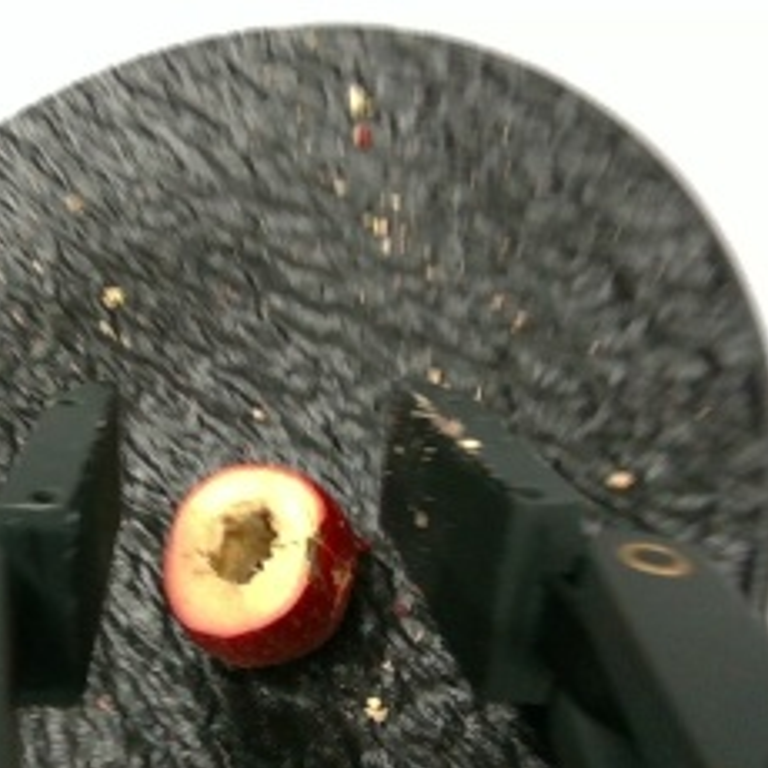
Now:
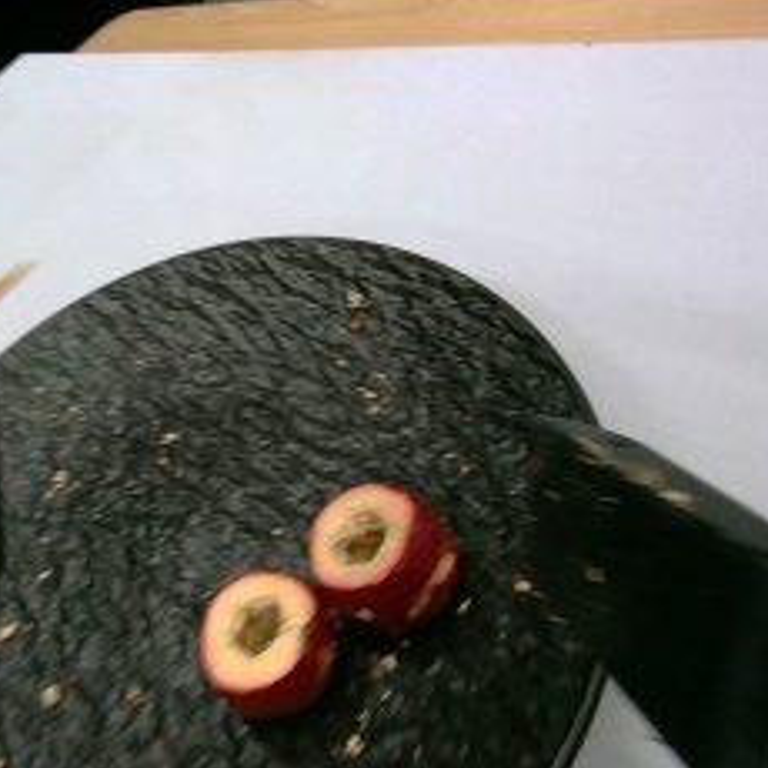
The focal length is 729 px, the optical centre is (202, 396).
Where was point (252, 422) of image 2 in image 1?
[219, 272]
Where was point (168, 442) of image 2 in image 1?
[111, 303]
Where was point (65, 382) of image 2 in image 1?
out of view
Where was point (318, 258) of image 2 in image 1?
[305, 52]
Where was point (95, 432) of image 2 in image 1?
[17, 294]
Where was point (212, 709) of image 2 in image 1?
[173, 657]
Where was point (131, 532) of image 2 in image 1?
hidden
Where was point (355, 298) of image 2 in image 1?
[357, 101]
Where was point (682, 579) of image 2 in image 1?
on the gripper
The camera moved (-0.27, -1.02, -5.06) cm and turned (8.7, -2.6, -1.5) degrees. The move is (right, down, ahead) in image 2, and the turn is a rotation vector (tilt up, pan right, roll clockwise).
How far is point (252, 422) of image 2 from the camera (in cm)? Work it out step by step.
In image 1: (219, 272)
Lens distortion: small
Without the rotation = (219, 272) rotated by (-8.7, 2.6, 1.5) degrees = (254, 385)
Parallax in y = 385 - 422 = -37 px
Pixels from centre = 385 - 396 = -11 px
Depth = (focal length · move down - pixels from centre · move ahead) / parallax = (729 · (-1.02) - (-11) · (-5.06)) / (-37) = (-743.58 - 55.66) / (-37) = -799.24 / (-37) = 21.6 cm
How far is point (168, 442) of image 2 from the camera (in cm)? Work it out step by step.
In image 1: (111, 303)
Lens distortion: small
Without the rotation = (111, 303) rotated by (-8.7, 2.6, 1.5) degrees = (146, 412)
Parallax in y = 412 - 442 = -30 px
Pixels from centre = 412 - 396 = 16 px
Depth = (focal length · move down - pixels from centre · move ahead) / parallax = (729 · (-1.02) - 16 · (-5.06)) / (-30) = (-743.58 - (-80.96)) / (-30) = -662.62 / (-30) = 22.1 cm
